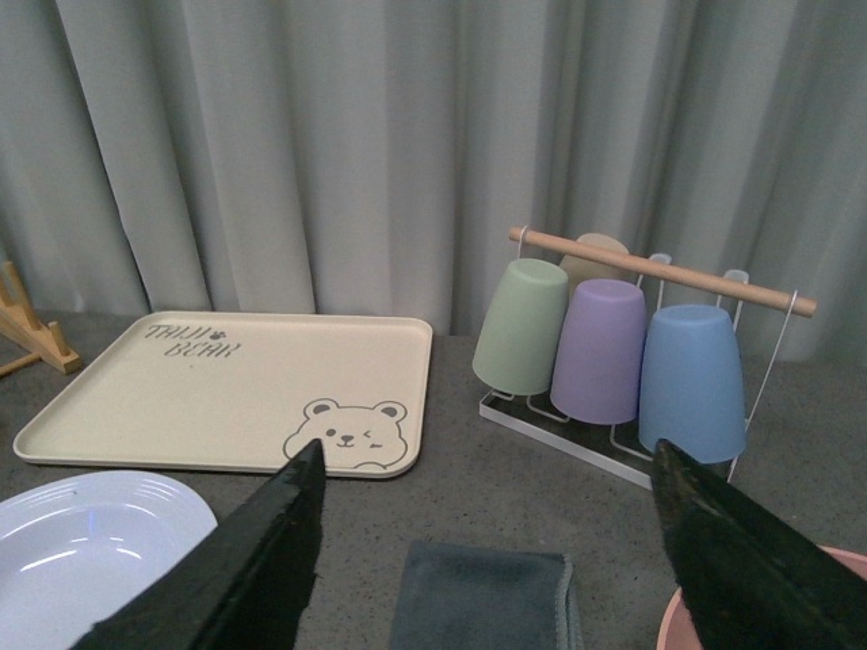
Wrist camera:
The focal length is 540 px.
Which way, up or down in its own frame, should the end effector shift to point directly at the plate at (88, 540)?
down
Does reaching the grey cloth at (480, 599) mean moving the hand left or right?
right
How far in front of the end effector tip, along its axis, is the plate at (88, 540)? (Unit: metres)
0.198
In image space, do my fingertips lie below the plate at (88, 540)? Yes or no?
no
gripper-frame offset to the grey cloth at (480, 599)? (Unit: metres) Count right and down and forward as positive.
[0.023, 0.271, 0.149]
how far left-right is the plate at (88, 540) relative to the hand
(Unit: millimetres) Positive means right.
-274
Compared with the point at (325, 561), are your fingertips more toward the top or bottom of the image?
top
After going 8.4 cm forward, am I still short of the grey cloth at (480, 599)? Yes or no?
yes
